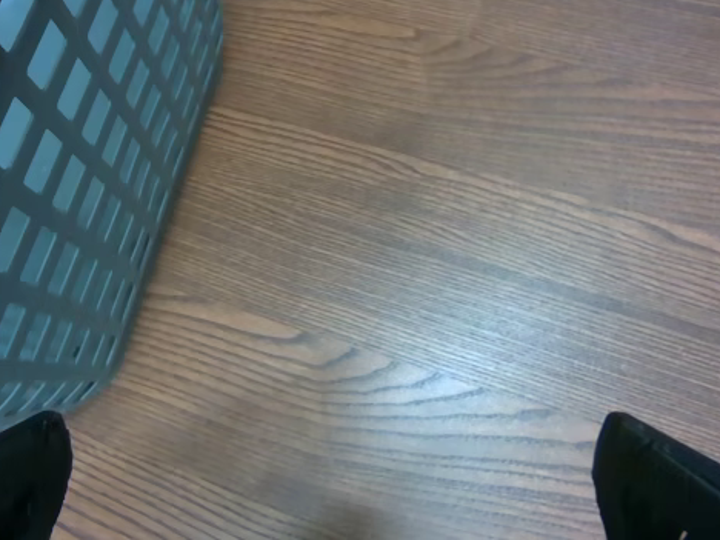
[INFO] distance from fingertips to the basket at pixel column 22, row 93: 17.4 cm
